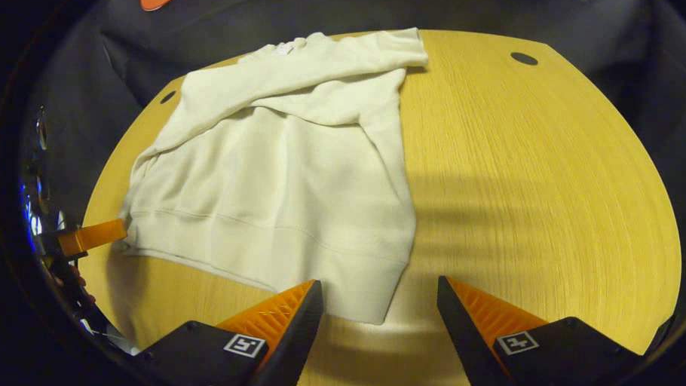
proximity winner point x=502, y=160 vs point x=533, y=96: Point x=502, y=160.
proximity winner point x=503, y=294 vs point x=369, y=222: Point x=503, y=294.
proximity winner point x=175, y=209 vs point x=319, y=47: Point x=175, y=209.
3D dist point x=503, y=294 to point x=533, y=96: 29.4 cm.
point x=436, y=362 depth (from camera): 11.7 cm.
